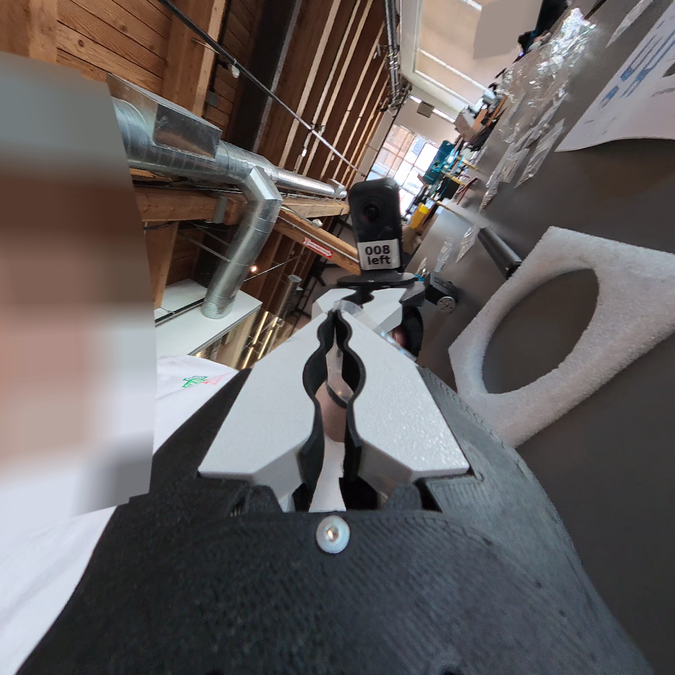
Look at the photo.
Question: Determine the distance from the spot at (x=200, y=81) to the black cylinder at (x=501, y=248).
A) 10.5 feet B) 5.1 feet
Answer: A)

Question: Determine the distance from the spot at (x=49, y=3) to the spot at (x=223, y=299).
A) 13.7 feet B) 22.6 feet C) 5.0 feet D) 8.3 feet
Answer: D)

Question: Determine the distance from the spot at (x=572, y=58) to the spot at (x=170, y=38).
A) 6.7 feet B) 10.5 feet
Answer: B)

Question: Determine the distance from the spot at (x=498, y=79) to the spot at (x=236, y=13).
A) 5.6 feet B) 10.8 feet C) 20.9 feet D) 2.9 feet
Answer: B)

